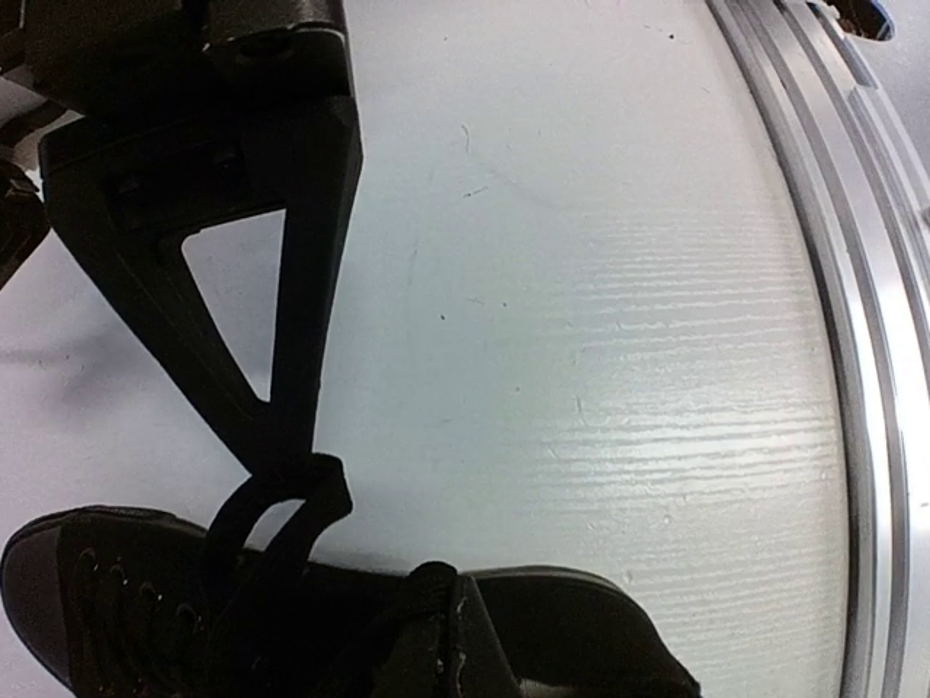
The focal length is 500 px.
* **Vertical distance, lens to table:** 16.9 centimeters
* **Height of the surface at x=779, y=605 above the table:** 0.0 centimeters
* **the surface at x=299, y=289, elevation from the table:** 9.0 centimeters
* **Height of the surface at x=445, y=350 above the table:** 0.0 centimeters
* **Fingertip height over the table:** 6.4 centimeters
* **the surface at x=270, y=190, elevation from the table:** 10.4 centimeters
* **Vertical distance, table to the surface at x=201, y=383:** 8.2 centimeters
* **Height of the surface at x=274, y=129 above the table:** 11.2 centimeters
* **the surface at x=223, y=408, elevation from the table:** 7.7 centimeters
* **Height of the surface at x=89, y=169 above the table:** 11.9 centimeters
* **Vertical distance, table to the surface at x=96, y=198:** 11.5 centimeters
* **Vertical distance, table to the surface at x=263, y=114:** 11.3 centimeters
